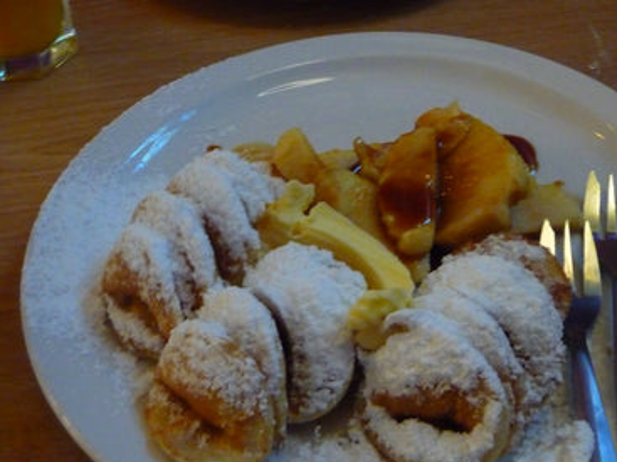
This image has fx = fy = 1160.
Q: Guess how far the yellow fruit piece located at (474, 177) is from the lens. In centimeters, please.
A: Roughly 46.5 cm.
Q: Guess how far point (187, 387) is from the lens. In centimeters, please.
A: Roughly 36.2 cm.
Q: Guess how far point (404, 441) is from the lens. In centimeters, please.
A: Roughly 36.4 cm.
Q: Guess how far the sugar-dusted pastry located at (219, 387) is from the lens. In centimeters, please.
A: Roughly 35.8 cm.
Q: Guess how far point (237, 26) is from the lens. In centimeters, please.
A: Roughly 61.6 cm.
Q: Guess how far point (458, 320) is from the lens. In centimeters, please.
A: Roughly 37.2 cm.
